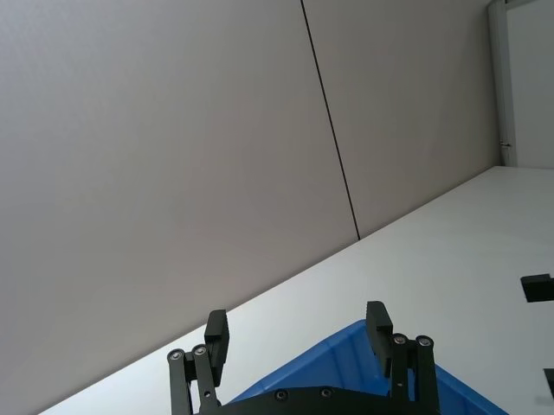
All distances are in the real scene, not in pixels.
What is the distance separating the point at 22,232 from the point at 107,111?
18.6 centimetres

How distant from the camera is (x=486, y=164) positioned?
798 mm

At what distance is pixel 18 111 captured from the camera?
40.5 centimetres

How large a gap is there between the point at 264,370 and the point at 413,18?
25.68 inches

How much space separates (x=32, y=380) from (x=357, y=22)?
28.86 inches

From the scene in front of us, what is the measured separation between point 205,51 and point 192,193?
20.7 cm

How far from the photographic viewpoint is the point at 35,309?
438 mm

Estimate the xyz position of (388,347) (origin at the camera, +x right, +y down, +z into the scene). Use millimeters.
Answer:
(49, 65, 152)

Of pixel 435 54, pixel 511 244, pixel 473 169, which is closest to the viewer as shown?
pixel 511 244

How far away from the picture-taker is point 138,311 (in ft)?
1.635

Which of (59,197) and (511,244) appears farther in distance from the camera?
(511,244)

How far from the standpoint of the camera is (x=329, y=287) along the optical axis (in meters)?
0.540

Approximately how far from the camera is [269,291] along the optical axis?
0.575 m

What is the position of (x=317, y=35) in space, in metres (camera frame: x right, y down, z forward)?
(0.064, -0.278, 0.563)

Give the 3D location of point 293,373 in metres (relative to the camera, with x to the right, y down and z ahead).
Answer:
(0.013, 0.153, 0.304)

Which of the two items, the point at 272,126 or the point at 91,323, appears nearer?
the point at 91,323

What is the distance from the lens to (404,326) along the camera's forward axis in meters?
0.416

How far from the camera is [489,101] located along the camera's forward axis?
76.2 centimetres

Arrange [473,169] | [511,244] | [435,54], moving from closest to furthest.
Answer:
1. [511,244]
2. [435,54]
3. [473,169]

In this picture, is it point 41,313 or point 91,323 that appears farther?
point 91,323

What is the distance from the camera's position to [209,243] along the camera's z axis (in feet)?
1.750

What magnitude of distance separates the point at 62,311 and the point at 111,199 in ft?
0.534

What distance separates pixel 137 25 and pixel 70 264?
328 millimetres
